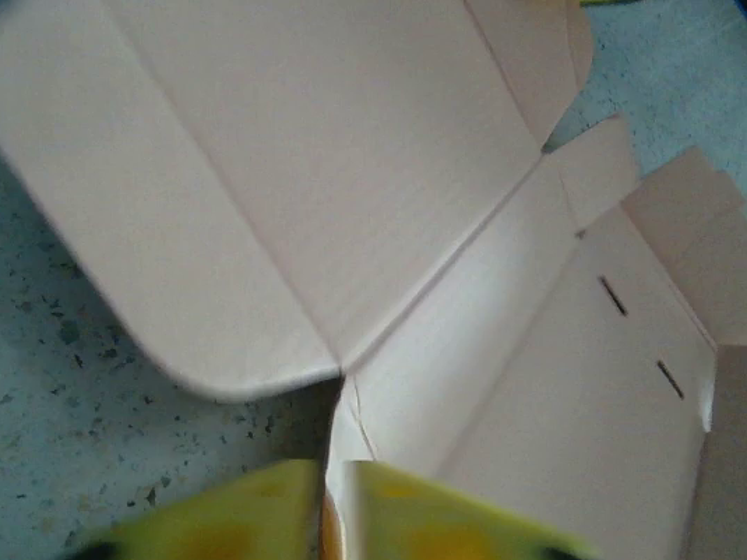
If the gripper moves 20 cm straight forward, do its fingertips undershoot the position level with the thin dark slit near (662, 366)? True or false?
false
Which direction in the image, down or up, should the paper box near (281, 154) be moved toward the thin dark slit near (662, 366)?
down
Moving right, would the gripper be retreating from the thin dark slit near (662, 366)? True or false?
false
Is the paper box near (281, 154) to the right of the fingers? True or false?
false
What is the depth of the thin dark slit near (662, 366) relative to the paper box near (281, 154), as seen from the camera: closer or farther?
farther
